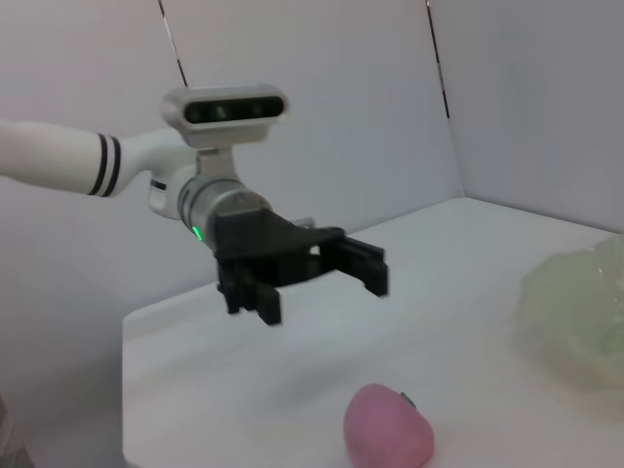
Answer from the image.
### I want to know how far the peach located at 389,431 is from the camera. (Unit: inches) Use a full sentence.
The peach located at 389,431 sits 16.0 in from the camera.

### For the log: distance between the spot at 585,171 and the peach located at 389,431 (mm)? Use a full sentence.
Going straight from the spot at 585,171 to the peach located at 389,431 covers 488 mm.

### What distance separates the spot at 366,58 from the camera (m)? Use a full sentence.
The estimated depth of the spot at 366,58 from the camera is 0.935 m.

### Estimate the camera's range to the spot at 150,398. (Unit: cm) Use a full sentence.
From the lens, the spot at 150,398 is about 62.0 cm away.

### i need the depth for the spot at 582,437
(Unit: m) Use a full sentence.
Measured from the camera, the spot at 582,437 is 0.411 m away.

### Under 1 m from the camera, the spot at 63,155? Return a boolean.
true

